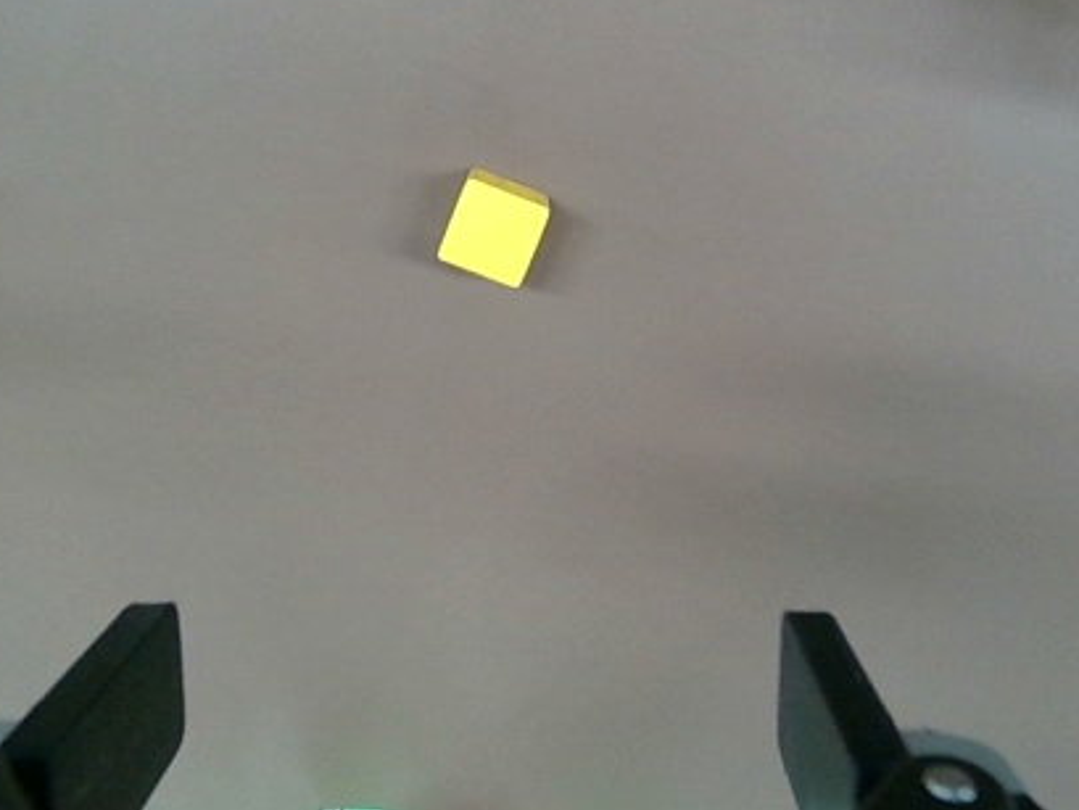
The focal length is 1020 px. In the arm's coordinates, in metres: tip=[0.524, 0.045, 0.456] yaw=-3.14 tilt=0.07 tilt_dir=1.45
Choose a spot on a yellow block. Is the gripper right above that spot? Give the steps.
Yellow block: pixel (494, 228)
Going straight down, the gripper lands at: (537, 236)
Error right in the image ≈ -0.023 m
Error up in the image ≈ 0.005 m
Image right, in the arm's axes = (cos(yaw), sin(yaw)) = (cos(-3.14), sin(-3.14)) = (-1.000, -0.002)
Image up, in the arm's axes = (-sin(yaw), cos(yaw)) = (0.002, -1.000)
Move = error right × image right + error up × image up = -0.023 × (-1.000, -0.002) + 0.005 × (0.002, -1.000) = (0.023, -0.005) m
Goal = tip + move = (0.524, 0.045) + (0.023, -0.005) = (0.547, 0.040) m
Distance to move = √(0.023² + (-0.005)²) = 0.024 m
Lined up (within 0.02 m)? 0.024 ≥ 0.02, so no
